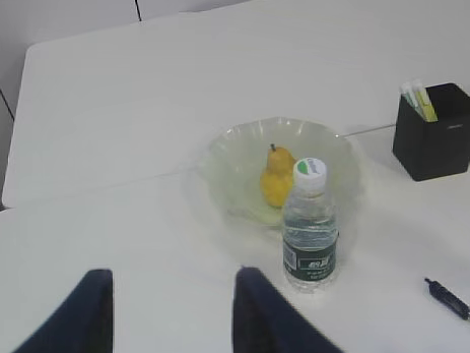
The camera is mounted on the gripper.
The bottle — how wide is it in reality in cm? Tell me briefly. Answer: 5.4 cm wide.
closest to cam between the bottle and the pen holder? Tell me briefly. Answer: The bottle sits closer.
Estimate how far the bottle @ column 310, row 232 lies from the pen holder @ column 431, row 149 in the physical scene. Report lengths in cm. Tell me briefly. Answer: That's roughly 25.5 cm.
